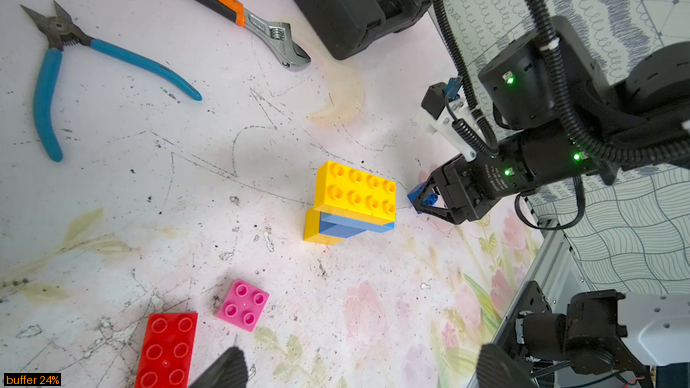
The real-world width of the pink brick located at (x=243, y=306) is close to three centimetres.
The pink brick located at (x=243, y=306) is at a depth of twenty-four centimetres.
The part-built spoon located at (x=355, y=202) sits twenty-one centimetres from the camera.
